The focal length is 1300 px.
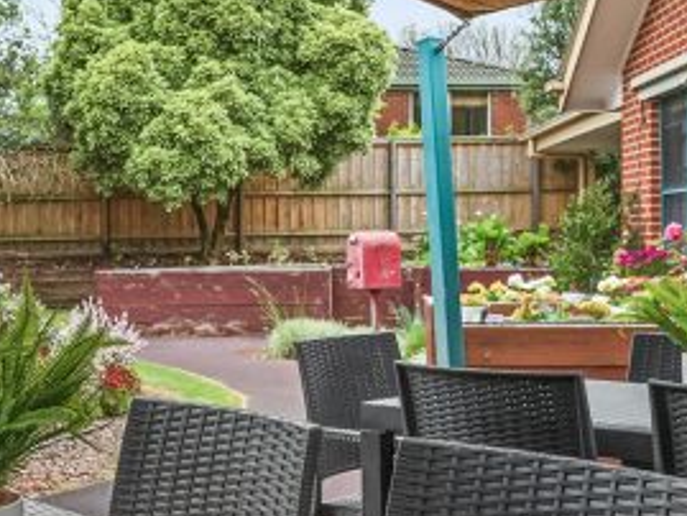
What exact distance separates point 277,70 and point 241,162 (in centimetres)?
149

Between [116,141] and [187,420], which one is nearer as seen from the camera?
[187,420]

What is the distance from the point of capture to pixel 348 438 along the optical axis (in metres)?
3.59

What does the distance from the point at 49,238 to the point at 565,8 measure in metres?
9.51

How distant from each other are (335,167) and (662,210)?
6.75 meters

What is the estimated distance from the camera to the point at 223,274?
12924 millimetres

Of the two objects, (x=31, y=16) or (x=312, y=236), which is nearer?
(x=312, y=236)

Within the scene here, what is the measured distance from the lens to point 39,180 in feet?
50.9

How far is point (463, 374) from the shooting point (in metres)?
3.03

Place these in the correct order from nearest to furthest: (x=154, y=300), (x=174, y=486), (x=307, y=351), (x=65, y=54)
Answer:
1. (x=174, y=486)
2. (x=307, y=351)
3. (x=154, y=300)
4. (x=65, y=54)

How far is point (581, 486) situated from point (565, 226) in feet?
30.2

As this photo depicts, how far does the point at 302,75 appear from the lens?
15874mm

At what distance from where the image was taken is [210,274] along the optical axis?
1287cm

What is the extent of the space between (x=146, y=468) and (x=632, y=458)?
1333 mm

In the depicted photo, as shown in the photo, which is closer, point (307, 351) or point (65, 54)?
point (307, 351)

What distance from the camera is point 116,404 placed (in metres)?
6.72

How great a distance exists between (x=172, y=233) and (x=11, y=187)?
6.71 ft

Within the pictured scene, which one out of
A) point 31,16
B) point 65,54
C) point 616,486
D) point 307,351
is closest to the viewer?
point 616,486

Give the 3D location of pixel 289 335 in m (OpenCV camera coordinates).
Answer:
(-0.45, 0.65, 10.86)

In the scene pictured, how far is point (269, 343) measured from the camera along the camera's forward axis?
1124 centimetres

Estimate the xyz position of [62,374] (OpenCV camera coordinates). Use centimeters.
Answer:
(-36, 15, 164)

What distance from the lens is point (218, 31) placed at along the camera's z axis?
15.5m

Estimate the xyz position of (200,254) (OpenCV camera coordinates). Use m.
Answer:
(-1.74, -0.05, 15.73)
